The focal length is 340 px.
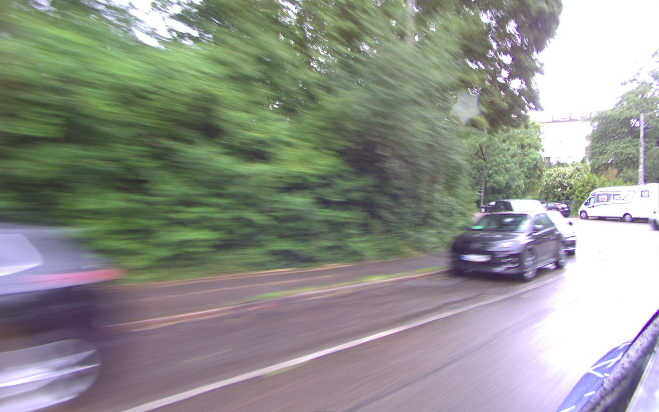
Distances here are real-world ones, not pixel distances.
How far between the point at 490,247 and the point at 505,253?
336mm

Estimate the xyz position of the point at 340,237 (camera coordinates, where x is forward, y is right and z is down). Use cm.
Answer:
(908, 41, 90)

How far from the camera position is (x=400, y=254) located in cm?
998

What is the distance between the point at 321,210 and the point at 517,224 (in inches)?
231

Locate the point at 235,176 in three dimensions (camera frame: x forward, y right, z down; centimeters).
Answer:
(765, -200, -54)

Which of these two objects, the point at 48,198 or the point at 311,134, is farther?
the point at 311,134

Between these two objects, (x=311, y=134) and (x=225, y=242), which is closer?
(x=225, y=242)

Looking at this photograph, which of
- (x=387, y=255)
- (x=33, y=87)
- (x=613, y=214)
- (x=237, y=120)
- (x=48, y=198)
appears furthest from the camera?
(x=613, y=214)

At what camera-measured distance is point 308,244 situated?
7937 millimetres

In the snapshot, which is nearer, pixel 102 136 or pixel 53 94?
pixel 53 94

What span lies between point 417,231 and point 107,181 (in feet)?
29.6

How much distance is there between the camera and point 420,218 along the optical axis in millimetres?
11847

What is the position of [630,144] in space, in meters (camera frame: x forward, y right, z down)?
(45.46, 40.77, -7.37)

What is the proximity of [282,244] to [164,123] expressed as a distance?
332 centimetres

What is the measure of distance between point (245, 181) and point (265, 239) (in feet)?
4.55

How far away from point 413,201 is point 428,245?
5.25 ft

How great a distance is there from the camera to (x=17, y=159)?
18.0ft

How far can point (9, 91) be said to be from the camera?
5.08 metres

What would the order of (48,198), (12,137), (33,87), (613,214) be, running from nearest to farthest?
(33,87) < (12,137) < (48,198) < (613,214)

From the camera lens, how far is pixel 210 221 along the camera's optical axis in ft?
22.0

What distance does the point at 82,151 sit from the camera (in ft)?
18.1

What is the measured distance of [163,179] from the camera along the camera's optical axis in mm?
6441

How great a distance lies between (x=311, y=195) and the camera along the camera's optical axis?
8.20 meters
